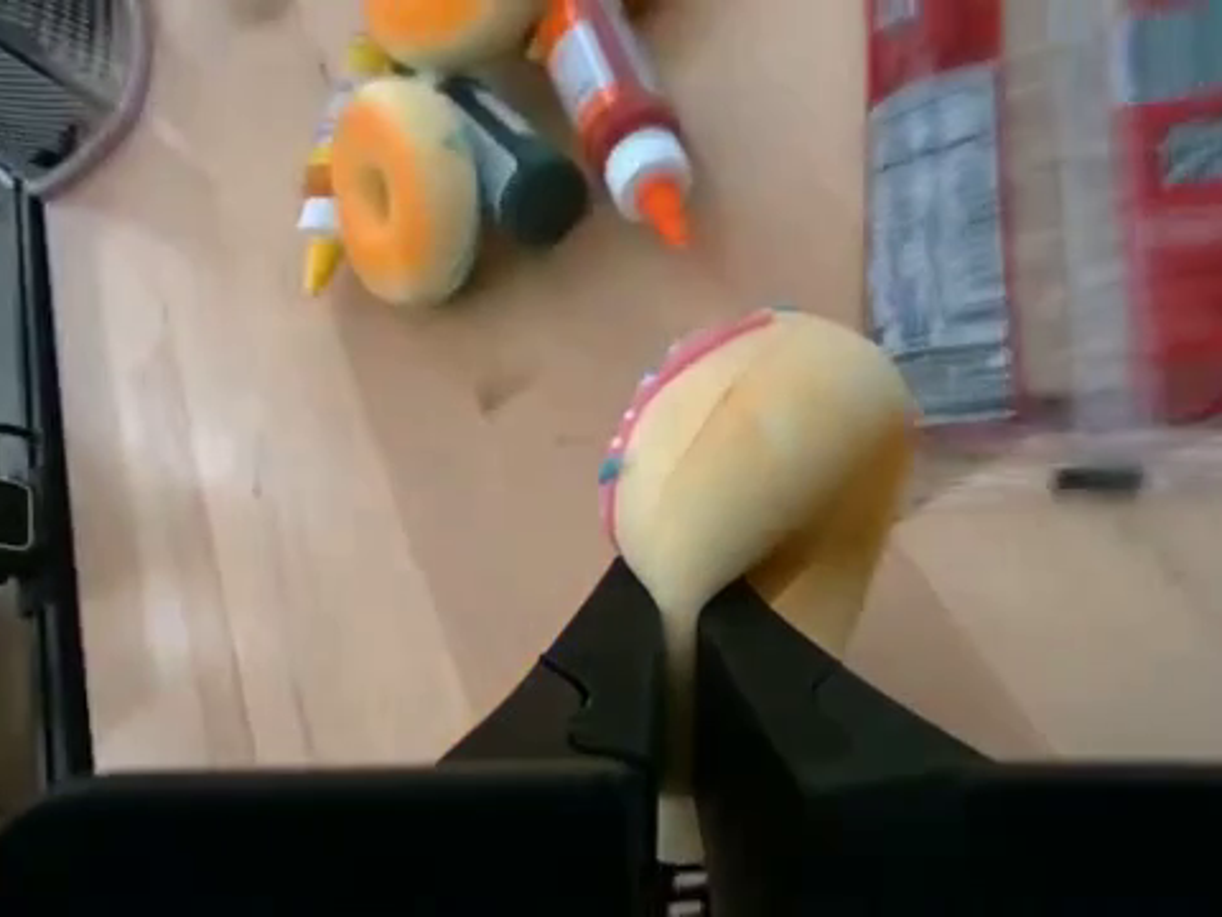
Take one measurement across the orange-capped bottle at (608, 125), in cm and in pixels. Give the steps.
Real span ≈ 3.1 cm
Edge pixels: (579, 138), (664, 102)
Span in the image = √((664 - 579)² + (138 - 102)²) = 92 px
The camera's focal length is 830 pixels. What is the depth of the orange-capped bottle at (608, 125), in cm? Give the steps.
Distance = focal length × real span / span in the image = 830 × 3.1 / 92 = 28.0 cm
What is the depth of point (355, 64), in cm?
36.2
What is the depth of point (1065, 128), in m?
0.220
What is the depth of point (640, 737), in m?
0.062
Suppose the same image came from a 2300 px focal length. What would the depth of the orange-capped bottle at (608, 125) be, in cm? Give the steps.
Distance = focal length × real span / span in the image = 2300 × 3.1 / 92 = 77.5 cm
